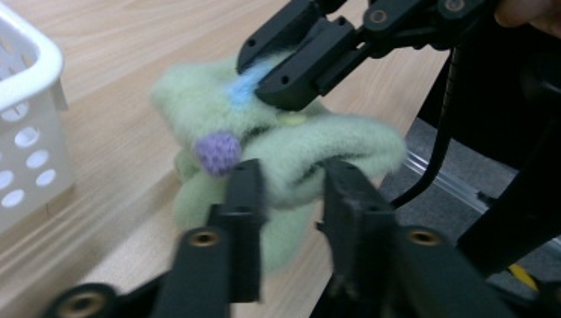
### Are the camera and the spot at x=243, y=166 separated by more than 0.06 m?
Yes

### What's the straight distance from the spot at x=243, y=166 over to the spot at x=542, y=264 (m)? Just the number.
1.517

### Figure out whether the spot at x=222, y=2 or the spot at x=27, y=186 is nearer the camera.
spot at x=27, y=186

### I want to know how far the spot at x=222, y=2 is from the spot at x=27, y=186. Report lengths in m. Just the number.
0.259

